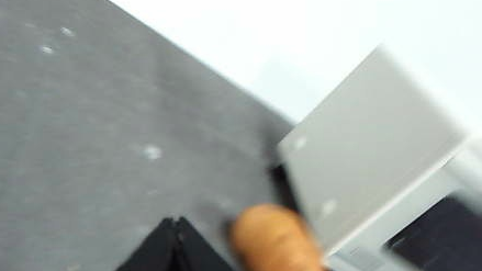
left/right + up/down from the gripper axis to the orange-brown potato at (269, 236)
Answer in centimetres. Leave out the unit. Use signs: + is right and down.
[+7.9, +15.8]

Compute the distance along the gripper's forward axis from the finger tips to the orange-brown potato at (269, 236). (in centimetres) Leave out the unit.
25.8

